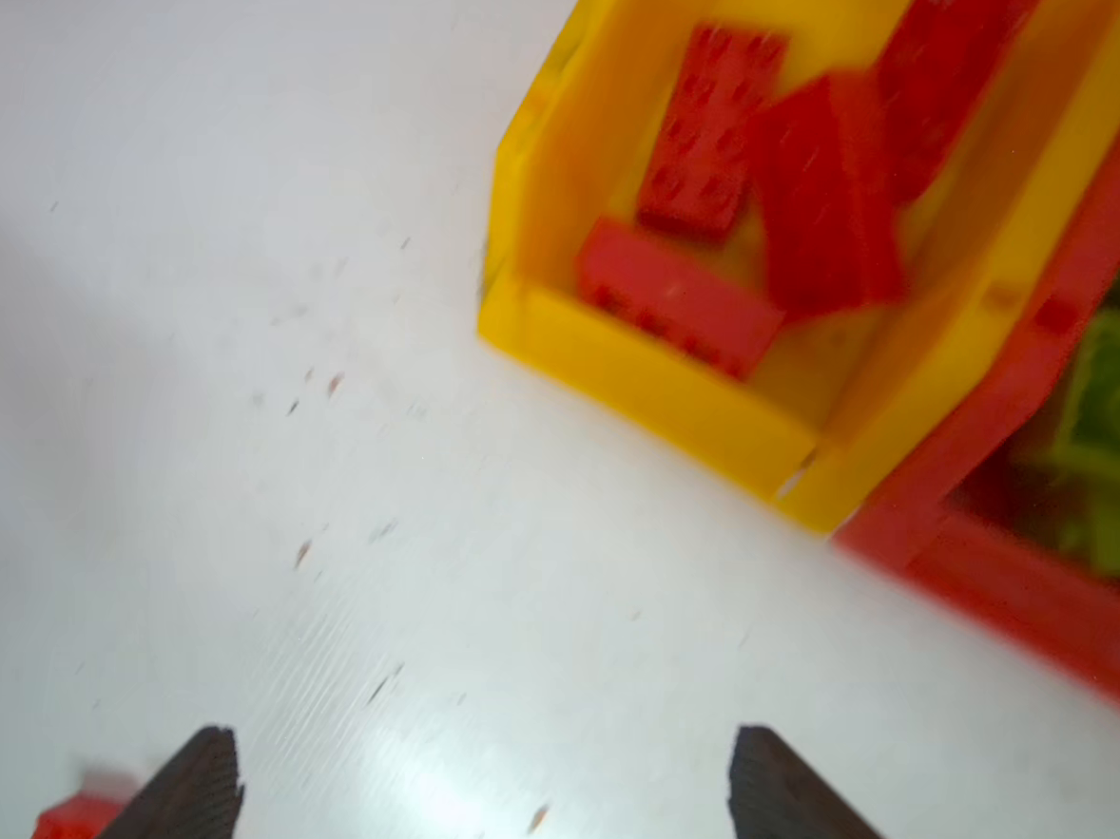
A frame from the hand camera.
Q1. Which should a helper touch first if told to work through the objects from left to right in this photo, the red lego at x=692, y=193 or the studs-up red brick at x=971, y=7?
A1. the red lego

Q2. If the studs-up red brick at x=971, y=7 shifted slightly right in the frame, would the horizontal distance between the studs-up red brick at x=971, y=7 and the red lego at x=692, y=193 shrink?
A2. no

